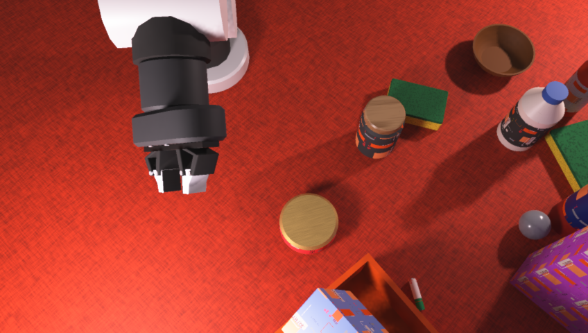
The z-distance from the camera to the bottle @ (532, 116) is 0.70 m.
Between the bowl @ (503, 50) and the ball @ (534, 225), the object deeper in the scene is the bowl.
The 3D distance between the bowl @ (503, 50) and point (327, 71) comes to 0.31 m.
